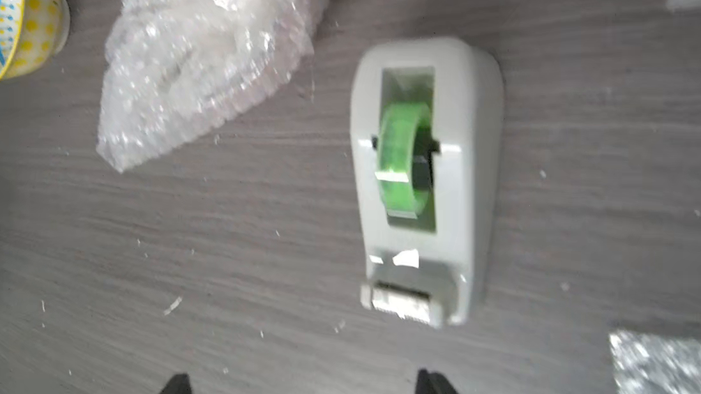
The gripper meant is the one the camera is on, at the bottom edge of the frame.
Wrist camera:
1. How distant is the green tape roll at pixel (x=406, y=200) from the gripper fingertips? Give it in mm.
approx. 91 mm
